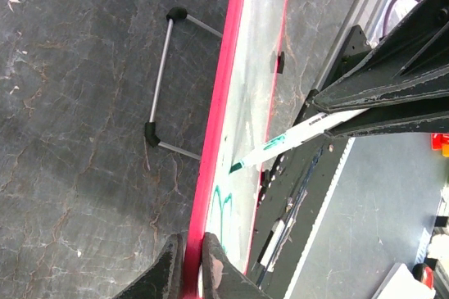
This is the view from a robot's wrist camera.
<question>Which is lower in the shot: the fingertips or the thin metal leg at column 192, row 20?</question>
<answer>The fingertips</answer>
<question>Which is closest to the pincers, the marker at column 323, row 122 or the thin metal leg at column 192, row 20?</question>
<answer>Nearer: the marker</answer>
